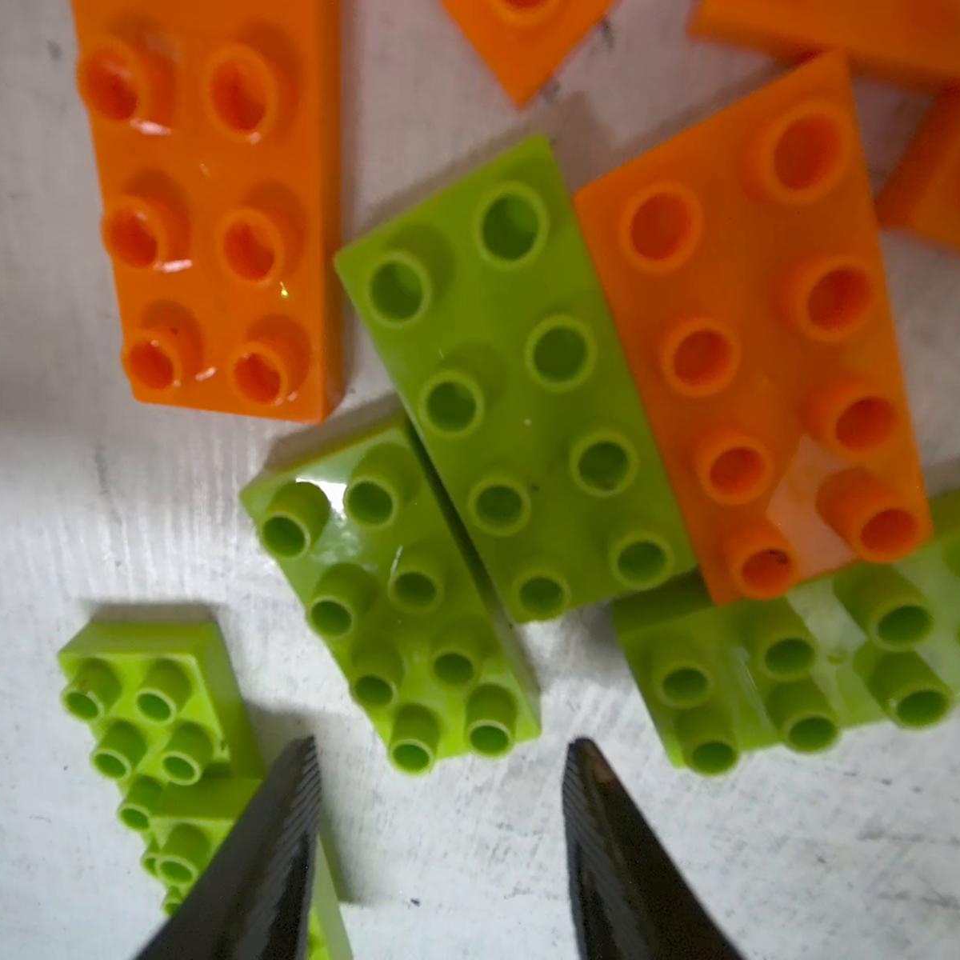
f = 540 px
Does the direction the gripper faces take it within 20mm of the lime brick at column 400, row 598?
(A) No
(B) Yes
A
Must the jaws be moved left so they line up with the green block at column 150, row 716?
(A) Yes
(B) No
A
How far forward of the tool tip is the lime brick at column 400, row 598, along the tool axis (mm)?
8mm.
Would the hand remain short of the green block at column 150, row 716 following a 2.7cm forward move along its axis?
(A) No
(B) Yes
A
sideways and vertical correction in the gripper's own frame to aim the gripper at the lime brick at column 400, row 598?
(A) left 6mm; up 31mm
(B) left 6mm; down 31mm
A
